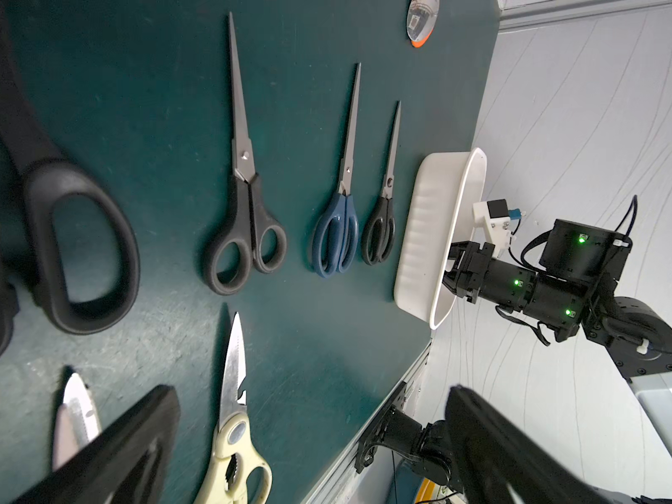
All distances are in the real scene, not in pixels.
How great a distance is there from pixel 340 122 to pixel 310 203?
0.223 feet

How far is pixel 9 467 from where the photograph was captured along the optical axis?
0.338 ft

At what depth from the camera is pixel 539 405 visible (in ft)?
2.273

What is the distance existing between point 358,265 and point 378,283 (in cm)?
7.4

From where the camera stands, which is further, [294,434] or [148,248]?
[294,434]

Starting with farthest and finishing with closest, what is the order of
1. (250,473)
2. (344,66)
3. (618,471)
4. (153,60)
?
(618,471) > (250,473) > (344,66) > (153,60)

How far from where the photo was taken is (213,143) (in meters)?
0.141

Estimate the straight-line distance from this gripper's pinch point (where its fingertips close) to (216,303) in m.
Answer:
0.099

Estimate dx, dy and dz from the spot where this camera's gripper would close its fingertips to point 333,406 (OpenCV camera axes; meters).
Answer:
(0.003, 0.130, 0.257)

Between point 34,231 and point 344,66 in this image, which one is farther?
point 344,66

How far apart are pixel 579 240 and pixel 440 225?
0.156 metres

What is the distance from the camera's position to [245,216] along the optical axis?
0.528ft

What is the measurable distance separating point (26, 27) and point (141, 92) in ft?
0.115

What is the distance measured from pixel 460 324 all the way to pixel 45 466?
2.587 ft

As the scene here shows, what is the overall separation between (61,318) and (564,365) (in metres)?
0.842

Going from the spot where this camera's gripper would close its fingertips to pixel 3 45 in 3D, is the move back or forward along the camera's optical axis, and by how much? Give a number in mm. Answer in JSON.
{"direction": "back", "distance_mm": 23}

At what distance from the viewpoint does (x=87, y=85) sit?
95mm

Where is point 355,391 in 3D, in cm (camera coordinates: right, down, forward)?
(2.6, 18.4, 40.9)

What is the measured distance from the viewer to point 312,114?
0.199 metres

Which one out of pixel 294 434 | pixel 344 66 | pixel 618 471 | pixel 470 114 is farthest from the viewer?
pixel 618 471

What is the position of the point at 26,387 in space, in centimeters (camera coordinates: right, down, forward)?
(-12.1, 5.0, 10.1)

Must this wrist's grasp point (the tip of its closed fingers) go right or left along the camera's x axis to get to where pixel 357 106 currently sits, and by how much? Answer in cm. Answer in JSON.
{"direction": "right", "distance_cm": 2.5}

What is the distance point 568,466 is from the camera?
0.678 metres

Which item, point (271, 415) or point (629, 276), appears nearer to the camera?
point (271, 415)

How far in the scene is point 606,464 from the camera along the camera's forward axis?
64.4 centimetres

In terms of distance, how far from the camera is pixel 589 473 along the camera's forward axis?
661mm

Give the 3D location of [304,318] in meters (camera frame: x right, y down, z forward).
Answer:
(-0.030, 0.055, 0.254)
